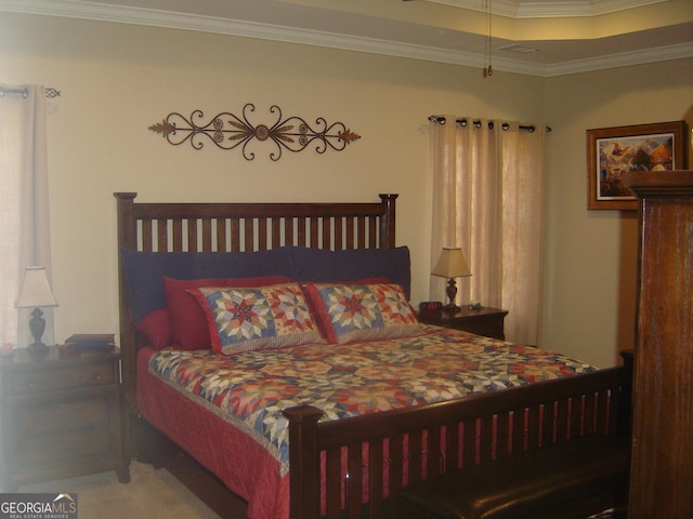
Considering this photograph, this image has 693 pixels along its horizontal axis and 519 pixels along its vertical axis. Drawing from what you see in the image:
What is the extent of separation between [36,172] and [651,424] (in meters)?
3.65

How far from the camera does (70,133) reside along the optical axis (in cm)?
388

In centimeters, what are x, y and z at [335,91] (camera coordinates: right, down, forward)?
(-7, -109, 472)

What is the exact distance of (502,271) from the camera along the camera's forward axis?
5.52 m

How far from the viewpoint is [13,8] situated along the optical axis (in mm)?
3680

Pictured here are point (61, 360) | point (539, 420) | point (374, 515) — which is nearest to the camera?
point (374, 515)

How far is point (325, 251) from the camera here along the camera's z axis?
14.6 feet

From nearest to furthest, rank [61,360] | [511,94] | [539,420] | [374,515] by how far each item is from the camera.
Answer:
[374,515] → [539,420] → [61,360] → [511,94]

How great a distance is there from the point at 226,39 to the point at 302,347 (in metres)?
1.89

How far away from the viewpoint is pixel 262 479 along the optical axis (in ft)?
8.16

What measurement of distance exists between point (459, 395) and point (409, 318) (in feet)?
4.18

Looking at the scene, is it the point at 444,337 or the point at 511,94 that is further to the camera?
the point at 511,94

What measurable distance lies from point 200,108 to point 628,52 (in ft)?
9.93

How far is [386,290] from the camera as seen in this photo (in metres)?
4.24

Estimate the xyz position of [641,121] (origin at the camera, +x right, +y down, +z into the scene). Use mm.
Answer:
(2080, -973, 5121)

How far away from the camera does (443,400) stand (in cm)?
287

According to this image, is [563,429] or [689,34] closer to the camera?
[563,429]

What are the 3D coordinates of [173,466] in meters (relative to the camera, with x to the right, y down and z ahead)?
(-0.83, 1.00, 3.50)

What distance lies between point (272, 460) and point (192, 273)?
171 centimetres

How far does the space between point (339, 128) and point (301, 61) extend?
49 cm

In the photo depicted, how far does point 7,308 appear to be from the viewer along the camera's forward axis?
3.67 meters

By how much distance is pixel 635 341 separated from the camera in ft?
2.29
